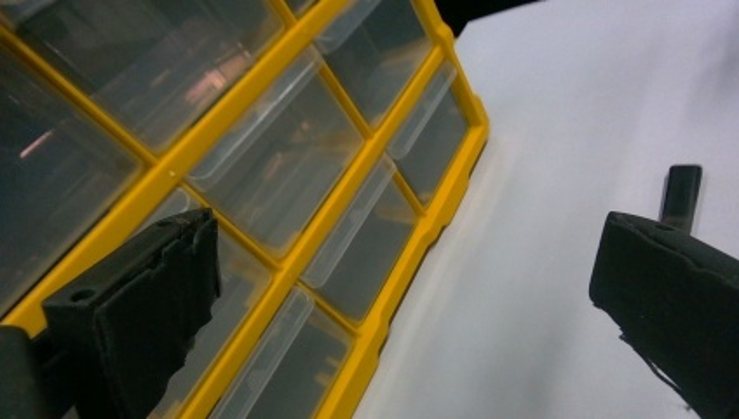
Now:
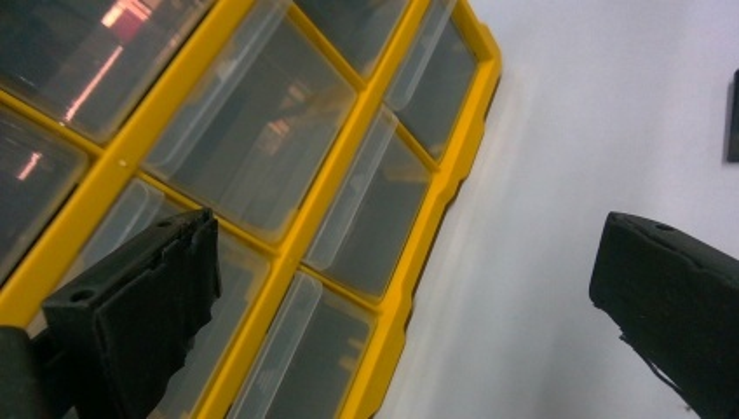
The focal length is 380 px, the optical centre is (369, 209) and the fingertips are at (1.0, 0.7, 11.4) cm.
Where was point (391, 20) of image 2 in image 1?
[399, 84]
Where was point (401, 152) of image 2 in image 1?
[395, 195]
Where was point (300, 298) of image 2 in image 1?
[294, 310]
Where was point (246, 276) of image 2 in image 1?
[248, 283]
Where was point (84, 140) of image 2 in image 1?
[143, 149]
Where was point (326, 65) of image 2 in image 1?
[343, 115]
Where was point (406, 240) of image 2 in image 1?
[389, 273]
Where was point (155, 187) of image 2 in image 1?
[194, 198]
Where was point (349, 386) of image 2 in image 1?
[322, 401]
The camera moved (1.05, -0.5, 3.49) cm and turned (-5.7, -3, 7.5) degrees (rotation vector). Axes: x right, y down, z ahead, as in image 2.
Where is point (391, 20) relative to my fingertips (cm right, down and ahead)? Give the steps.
Match in image 1: (399, 84)
Lens distortion: small, but the parallax is too slight for a reliable depth
Depth ≈ 26.4 cm
Right of the camera ≈ 1.5 cm
Down from the camera ≈ -13.3 cm
From the fingertips = (right, down, depth) - fingertips = (1.5, -13.3, 26.4) - (1.0, 0.7, 11.4) = (0.5, -14.0, 15.0) cm
Between the fingers? no
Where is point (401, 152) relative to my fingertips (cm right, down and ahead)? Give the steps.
Match in image 1: (395, 195)
Lens distortion: small, but the parallax is too slight for a reliable depth
Depth ≈ 27.8 cm
Right of the camera = (x - centre x) * depth / focal length = (401 - 369) * 27.8 / 380 = 2.3 cm
Down from the camera = (y - centre y) * depth / focal length = (152 - 209) * 27.8 / 380 = -4.2 cm
From the fingertips = (right, down, depth) - fingertips = (2.3, -4.2, 27.8) - (1.0, 0.7, 11.4) = (1.3, -4.9, 16.4) cm
Between the fingers? no
